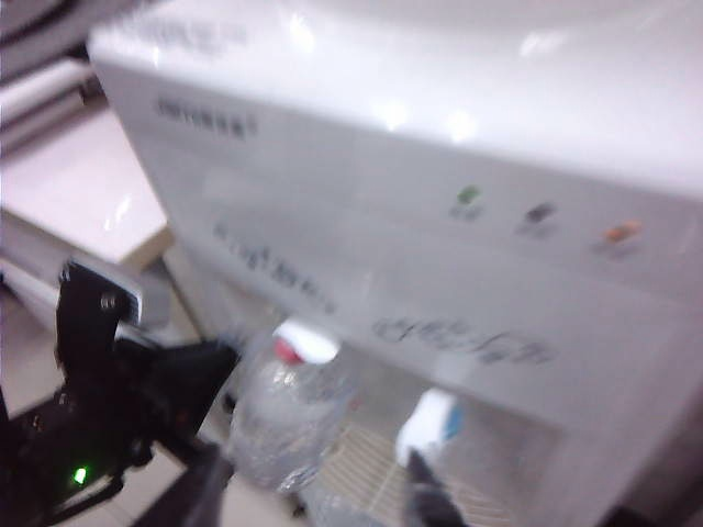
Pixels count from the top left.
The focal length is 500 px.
Less than 8.4 cm between the lens and the point at (677,82)?
no

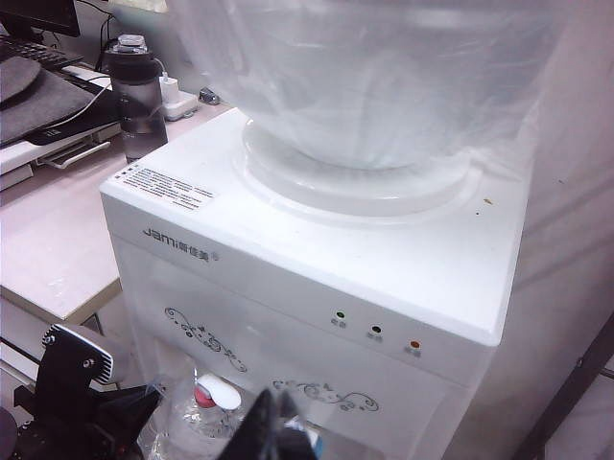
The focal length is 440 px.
Less than 50 cm between the lens and the point at (402,129)?
yes

